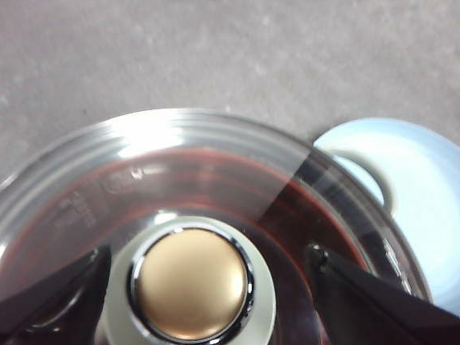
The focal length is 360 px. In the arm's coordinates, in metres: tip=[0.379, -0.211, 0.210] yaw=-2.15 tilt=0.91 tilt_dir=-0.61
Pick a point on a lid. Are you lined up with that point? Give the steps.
Lid: pixel (137, 180)
Where the gripper would land if lowered vertically: (208, 255)
Error right in the picture ≈ -0.043 m
Error up in the picture ≈ 0.076 m
Picture right, in the arm's axes = (cos(yaw), sin(yaw)) = (cos(-2.15), sin(-2.15)) = (-0.547, -0.837)
Picture up, in the arm's axes = (-sin(yaw), cos(yaw)) = (0.837, -0.547)
Move = error right · picture right + error up · picture up = -0.043 · (-0.547, -0.837) + 0.076 · (0.837, -0.547) = (0.087, -0.006) m
Goal = tip + move = (0.379, -0.211) + (0.087, -0.006) = (0.466, -0.217) m
Distance to move = √(0.087² + (-0.006)²) = 0.087 m
Lined up (within 0.02 m)? 0.087 ≥ 0.02, so no
